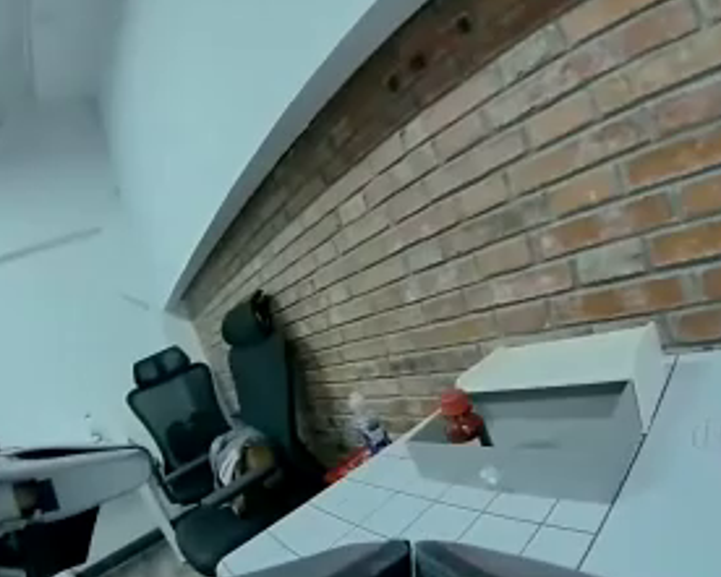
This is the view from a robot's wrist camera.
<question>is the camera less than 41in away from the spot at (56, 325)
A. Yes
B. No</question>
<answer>B. No</answer>
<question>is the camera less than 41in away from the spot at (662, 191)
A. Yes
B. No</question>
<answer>A. Yes</answer>
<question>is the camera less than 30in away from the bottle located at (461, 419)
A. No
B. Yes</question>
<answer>B. Yes</answer>
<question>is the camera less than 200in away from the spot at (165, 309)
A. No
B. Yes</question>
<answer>B. Yes</answer>
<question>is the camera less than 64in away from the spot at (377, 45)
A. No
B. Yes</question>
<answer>B. Yes</answer>
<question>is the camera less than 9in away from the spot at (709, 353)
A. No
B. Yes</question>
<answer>A. No</answer>
